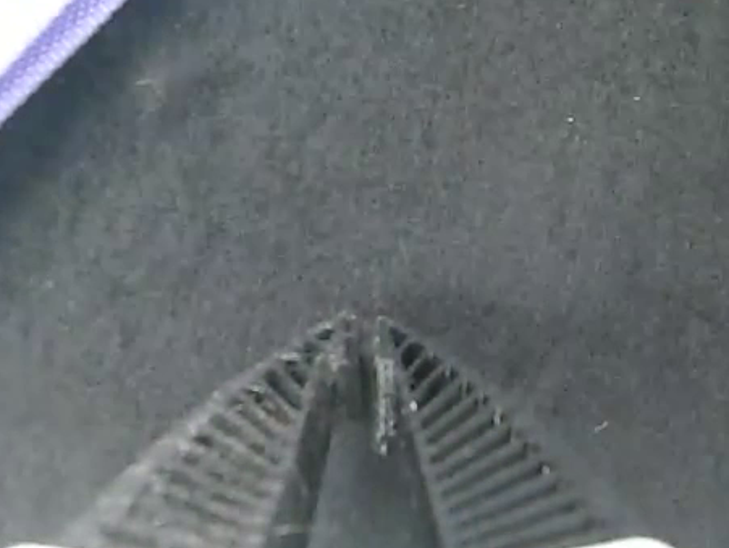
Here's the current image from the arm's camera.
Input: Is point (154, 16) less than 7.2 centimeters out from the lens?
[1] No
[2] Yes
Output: 1
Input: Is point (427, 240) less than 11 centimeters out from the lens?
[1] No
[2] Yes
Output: 1
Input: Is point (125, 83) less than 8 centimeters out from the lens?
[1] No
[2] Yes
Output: 1
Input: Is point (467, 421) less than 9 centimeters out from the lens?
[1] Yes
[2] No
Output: 2
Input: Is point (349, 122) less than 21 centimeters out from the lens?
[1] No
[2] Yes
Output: 2
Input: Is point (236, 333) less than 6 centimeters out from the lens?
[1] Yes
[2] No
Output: 2
